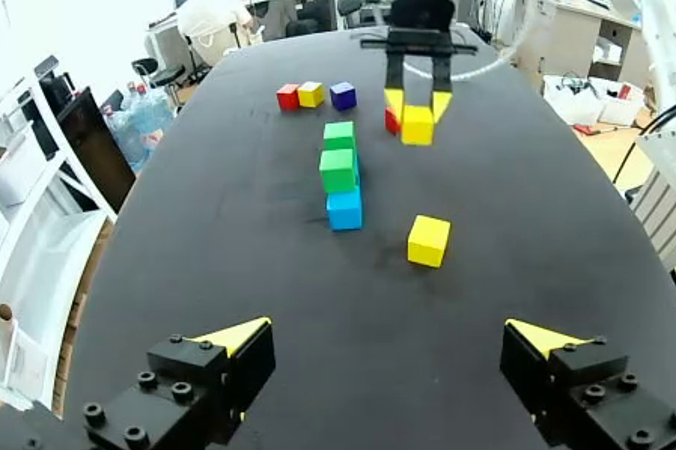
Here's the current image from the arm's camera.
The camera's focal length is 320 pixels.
Query: open gripper how much for the yellow cube near <429, 232>? Round it.
Result: 3 cm wide.
